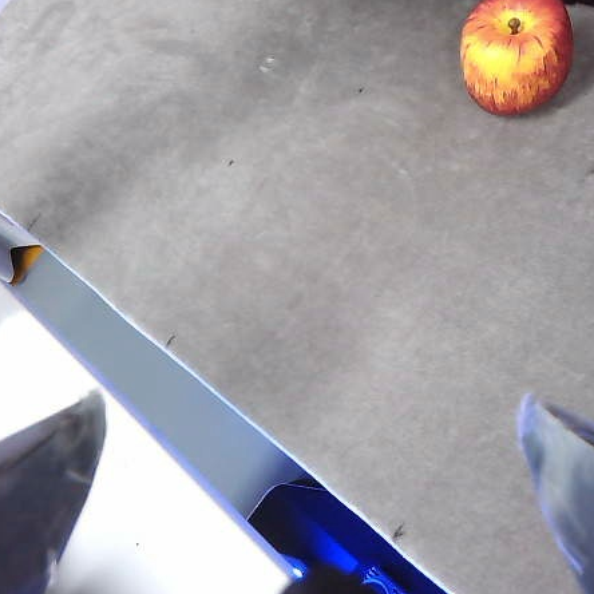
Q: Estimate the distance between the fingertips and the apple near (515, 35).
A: about 31.5 cm
